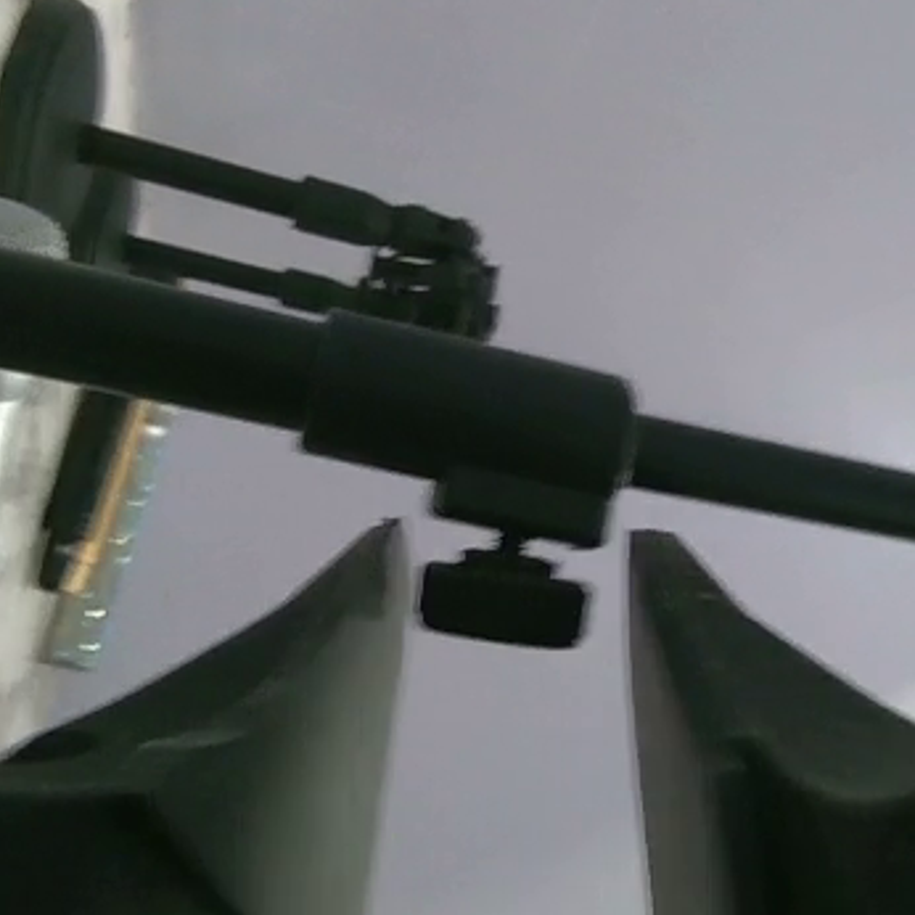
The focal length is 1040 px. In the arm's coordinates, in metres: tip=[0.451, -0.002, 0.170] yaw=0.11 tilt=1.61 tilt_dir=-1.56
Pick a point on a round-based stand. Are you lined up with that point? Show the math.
Round-based stand: pixel (51, 67)
Where the gripper would land if lowered straight down: (522, 552)
Gap right in the image ≈ -0.161 m
Gap up in the image ≈ -0.249 m (as if seen from straight overhead; perspective puts the point's pixel above the landing spot)
Image right, in the arm's axes = (cos(yaw), sin(yaw)) = (cos(0.11), sin(0.11)) = (0.994, 0.110)
Image up, in the arm's axes = (-sin(yaw), cos(yaw)) = (-0.110, 0.994)
Move = gap right × image right + gap up × image up = -0.161 × (0.994, 0.110) + (-0.249) × (-0.110, 0.994) = (-0.133, -0.265) m
New position = tip + move = (0.451, -0.002) + (-0.133, -0.265) = (0.318, -0.267) m
Distance to move = √((-0.133)² + (-0.265)²) = 0.297 m
Lined up (within 0.02 m)? 0.297 ≥ 0.02, so no
